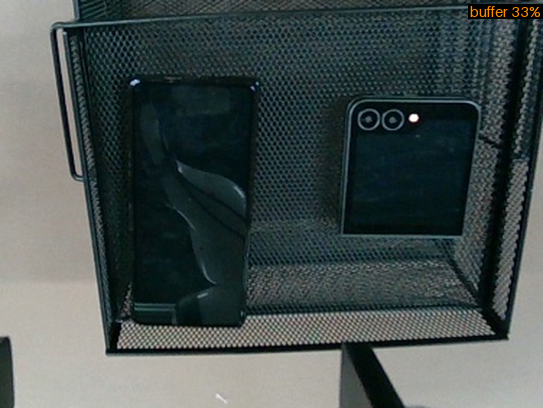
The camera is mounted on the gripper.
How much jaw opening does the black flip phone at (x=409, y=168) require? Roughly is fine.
About 3 inches.
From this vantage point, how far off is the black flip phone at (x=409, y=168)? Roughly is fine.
About 12 inches.
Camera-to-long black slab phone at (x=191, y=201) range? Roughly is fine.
About 13 inches.
